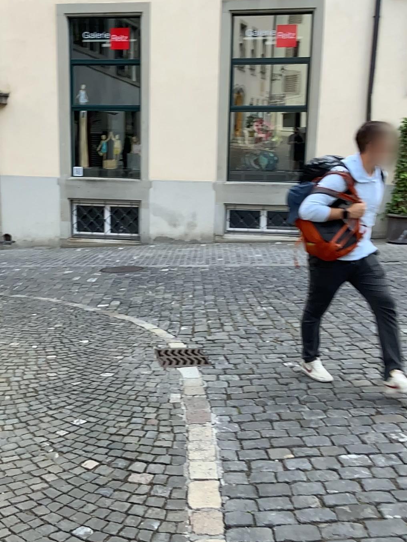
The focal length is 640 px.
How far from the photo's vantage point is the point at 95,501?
2.79 meters

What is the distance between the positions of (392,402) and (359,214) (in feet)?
3.84

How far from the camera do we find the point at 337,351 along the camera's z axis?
4897 millimetres

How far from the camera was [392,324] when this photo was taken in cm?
414

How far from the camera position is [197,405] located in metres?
3.96

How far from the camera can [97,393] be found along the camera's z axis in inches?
163

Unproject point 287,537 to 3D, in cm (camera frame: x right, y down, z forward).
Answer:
(32, 103, 253)

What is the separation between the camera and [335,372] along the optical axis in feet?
14.6

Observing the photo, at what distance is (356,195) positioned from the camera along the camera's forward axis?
13.1 feet

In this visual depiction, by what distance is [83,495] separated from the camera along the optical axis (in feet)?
9.30

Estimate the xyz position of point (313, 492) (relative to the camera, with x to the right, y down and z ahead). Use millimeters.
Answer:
(485, 976, 2879)

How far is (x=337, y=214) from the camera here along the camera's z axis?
3951mm

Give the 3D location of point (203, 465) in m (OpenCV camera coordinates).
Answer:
(0.00, 0.95, 3.16)

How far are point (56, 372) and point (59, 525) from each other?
78.7 inches

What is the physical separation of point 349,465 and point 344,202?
5.22ft
